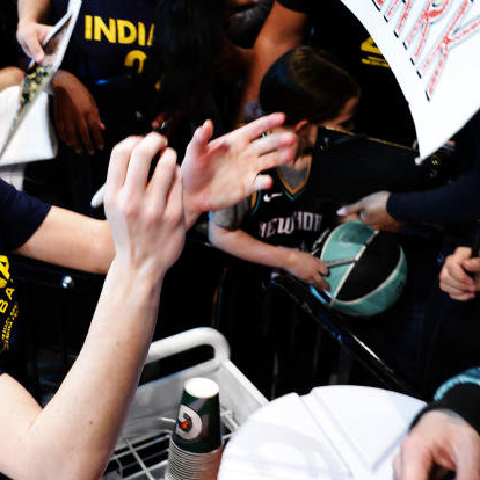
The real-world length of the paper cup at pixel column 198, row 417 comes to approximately 0.10 m.
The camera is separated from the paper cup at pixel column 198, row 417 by 1.23 m.
